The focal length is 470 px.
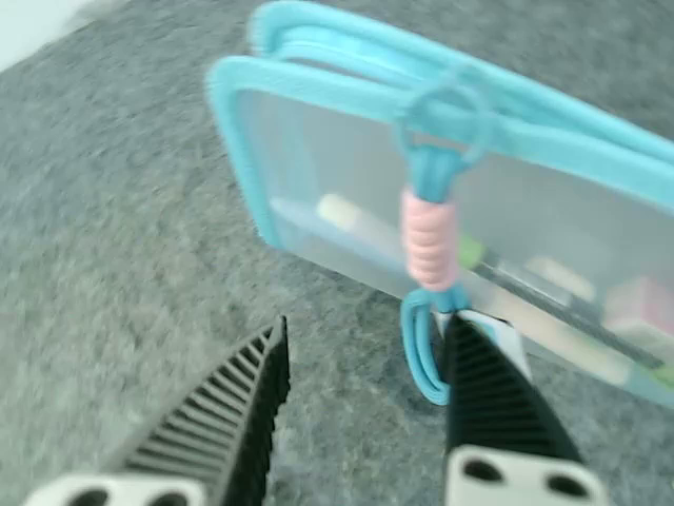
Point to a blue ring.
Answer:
(447, 110)

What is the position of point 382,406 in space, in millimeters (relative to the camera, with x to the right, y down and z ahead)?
(19, 63, 200)

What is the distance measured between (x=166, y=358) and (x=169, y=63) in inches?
6.75

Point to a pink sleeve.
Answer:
[430,239]

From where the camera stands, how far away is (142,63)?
0.285m

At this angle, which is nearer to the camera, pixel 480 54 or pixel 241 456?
pixel 241 456

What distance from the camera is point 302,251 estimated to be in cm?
21.9

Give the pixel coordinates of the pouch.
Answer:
[349, 200]

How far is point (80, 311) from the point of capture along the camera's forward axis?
9.57 inches

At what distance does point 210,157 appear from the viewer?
25.5cm

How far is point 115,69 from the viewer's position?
0.944ft

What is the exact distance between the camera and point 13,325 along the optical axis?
0.249 m

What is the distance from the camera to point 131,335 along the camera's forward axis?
0.234 meters

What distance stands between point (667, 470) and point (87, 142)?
1.048 feet

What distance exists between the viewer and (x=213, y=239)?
24.0cm

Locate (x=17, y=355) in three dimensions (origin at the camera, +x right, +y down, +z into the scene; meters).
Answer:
(-0.163, 0.050, 0.243)

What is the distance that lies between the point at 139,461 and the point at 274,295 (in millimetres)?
145

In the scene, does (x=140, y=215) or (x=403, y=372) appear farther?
(x=140, y=215)

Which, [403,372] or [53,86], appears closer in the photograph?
[403,372]

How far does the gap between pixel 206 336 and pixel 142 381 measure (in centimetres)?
3.7
